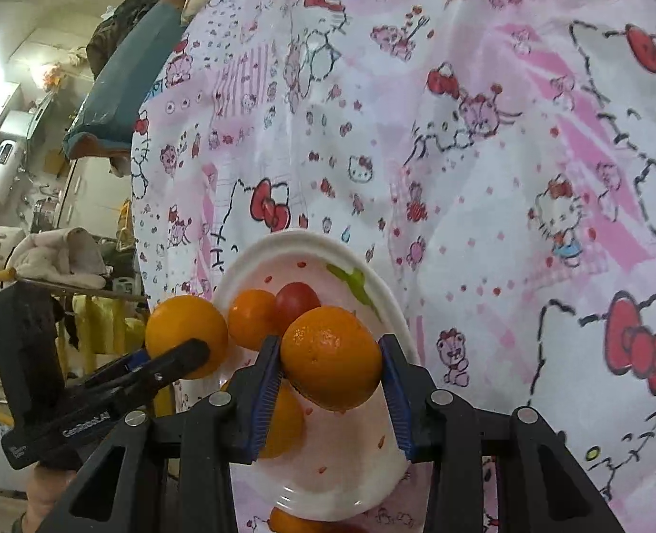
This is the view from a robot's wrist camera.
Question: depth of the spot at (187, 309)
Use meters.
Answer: 0.186 meters

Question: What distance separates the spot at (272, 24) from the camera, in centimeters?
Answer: 26.3 centimeters

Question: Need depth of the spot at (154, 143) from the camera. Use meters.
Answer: 0.326 meters

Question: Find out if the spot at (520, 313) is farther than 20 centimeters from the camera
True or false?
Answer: False

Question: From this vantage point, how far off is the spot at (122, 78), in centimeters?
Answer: 31.2 centimeters

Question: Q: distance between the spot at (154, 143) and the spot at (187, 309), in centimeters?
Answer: 28.0 centimeters

